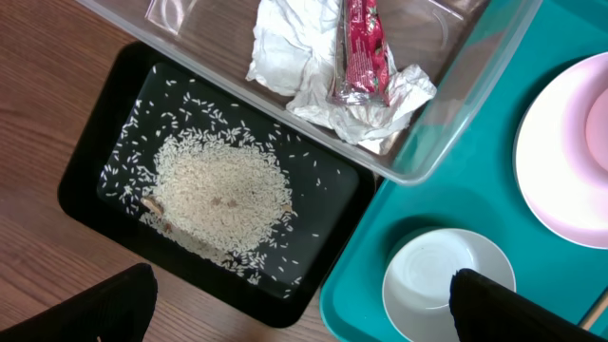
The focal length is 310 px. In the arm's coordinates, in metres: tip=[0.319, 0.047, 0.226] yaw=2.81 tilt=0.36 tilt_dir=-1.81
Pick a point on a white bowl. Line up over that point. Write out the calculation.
White bowl: pixel (448, 250)
Spot straight below the gripper: (311, 183)
Offset right in the picture ≈ 0.145 m
Offset up in the picture ≈ -0.068 m
Picture right, in the arm's axes = (cos(yaw), sin(yaw)) = (cos(2.81), sin(2.81)) = (-0.946, 0.326)
Picture up, in the arm's axes = (-sin(yaw), cos(yaw)) = (-0.326, -0.946)
Move = offset right * picture right + offset up * picture up = 0.145 * (-0.946, 0.326) + (-0.068) * (-0.326, -0.946) = (-0.115, 0.112) m
Goal = tip + move = (0.319, 0.047) + (-0.115, 0.112) = (0.204, 0.159) m
Distance to move = sqrt((-0.115)^2 + 0.112^2) = 0.161 m
Lined up before the move (within 0.02 m)? 0.161 >= 0.02, so no
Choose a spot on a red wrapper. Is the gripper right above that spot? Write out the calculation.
Red wrapper: pixel (359, 86)
Spot straight below the gripper: (311, 183)
Offset right in the picture ≈ 0.039 m
Offset up in the picture ≈ 0.089 m
Picture right, in the arm's axes = (cos(yaw), sin(yaw)) = (cos(2.81), sin(2.81)) = (-0.946, 0.326)
Picture up, in the arm's axes = (-sin(yaw), cos(yaw)) = (-0.326, -0.946)
Move = offset right * picture right + offset up * picture up = 0.039 * (-0.946, 0.326) + 0.089 * (-0.326, -0.946) = (-0.066, -0.071) m
Goal = tip + move = (0.319, 0.047) + (-0.066, -0.071) = (0.253, -0.024) m
Distance to move = sqrt((-0.066)^2 + (-0.071)^2) = 0.097 m
Lined up (within 0.02 m)? 0.097 >= 0.02, so no
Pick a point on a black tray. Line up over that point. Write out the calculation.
Black tray: pixel (277, 312)
Spot straight below the gripper: (311, 183)
Offset right in the picture ≈ -0.034 m
Offset up in the picture ≈ -0.139 m
Picture right, in the arm's axes = (cos(yaw), sin(yaw)) = (cos(2.81), sin(2.81)) = (-0.946, 0.326)
Picture up, in the arm's axes = (-sin(yaw), cos(yaw)) = (-0.326, -0.946)
Move = offset right * picture right + offset up * picture up = -0.034 * (-0.946, 0.326) + (-0.139) * (-0.326, -0.946) = (0.077, 0.120) m
Goal = tip + move = (0.319, 0.047) + (0.077, 0.120) = (0.396, 0.167) m
Distance to move = sqrt(0.077^2 + 0.120^2) = 0.143 m
Lined up before the move (within 0.02 m)? 0.143 >= 0.02, so no
